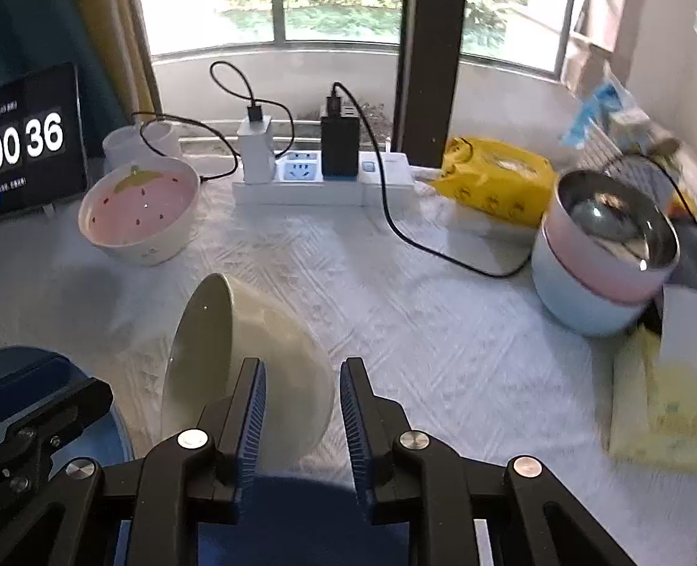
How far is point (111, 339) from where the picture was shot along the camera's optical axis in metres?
0.264

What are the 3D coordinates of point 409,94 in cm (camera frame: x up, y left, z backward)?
(24.8, -8.7, -45.4)

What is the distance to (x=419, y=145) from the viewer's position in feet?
1.663

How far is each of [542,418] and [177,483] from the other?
260 mm

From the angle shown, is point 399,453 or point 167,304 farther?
point 167,304

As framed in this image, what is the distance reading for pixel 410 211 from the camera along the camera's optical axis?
38.6cm

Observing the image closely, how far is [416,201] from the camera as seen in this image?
398 mm

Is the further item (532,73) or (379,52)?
(532,73)

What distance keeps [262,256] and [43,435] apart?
0.832 feet

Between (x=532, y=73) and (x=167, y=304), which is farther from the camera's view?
(x=532, y=73)

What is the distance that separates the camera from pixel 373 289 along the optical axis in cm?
31.8

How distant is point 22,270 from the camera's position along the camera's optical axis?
297 millimetres

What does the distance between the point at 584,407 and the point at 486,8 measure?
2.040m

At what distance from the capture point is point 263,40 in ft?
5.019

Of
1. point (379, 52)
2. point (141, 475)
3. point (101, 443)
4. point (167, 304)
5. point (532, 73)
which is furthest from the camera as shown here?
point (532, 73)

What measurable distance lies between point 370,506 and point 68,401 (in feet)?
0.427

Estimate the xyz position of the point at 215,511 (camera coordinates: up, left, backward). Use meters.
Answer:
(-0.048, 0.026, -0.065)

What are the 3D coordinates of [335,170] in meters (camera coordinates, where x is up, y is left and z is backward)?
(0.115, 0.011, -0.373)

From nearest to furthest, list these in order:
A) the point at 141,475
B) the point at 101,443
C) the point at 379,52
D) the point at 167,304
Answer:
the point at 141,475
the point at 101,443
the point at 167,304
the point at 379,52

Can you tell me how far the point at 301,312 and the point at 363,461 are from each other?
224 millimetres

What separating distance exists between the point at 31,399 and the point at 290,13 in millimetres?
1838

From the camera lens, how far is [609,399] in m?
0.245

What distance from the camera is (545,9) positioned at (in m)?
1.436
